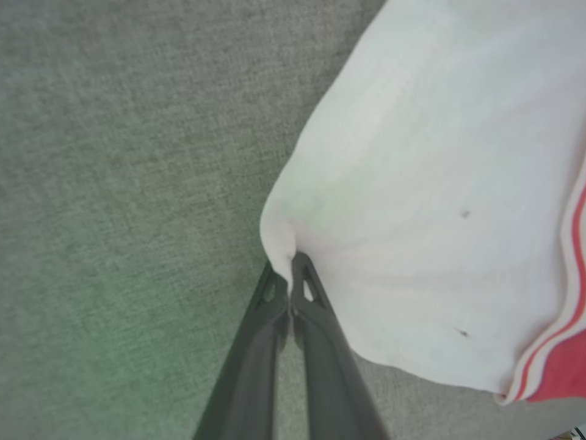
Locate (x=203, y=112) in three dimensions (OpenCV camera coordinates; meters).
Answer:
(-0.022, -0.027, 0.074)

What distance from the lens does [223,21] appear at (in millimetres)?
68

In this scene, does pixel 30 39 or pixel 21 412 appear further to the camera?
pixel 21 412

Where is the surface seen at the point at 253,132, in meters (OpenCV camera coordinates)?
(-0.010, -0.022, 0.076)

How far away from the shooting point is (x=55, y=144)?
7.2cm

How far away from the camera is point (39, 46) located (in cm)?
6.6

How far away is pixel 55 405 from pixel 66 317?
0.121 feet

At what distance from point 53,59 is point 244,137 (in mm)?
48

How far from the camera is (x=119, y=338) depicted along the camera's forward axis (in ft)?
0.30

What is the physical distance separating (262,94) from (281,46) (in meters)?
0.01

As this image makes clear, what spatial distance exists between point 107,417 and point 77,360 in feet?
0.08

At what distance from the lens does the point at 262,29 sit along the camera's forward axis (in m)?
0.07

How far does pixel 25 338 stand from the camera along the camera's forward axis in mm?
88

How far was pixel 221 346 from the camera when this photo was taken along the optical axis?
0.10 m

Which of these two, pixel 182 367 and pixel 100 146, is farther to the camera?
pixel 182 367

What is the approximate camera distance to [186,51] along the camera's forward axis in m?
0.07

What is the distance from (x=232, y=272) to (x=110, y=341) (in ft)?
0.14

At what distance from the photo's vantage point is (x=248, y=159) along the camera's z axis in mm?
78

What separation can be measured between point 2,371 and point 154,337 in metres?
0.05

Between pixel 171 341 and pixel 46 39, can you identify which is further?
pixel 171 341

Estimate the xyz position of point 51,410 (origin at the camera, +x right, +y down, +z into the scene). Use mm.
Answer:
(-81, 64, 98)
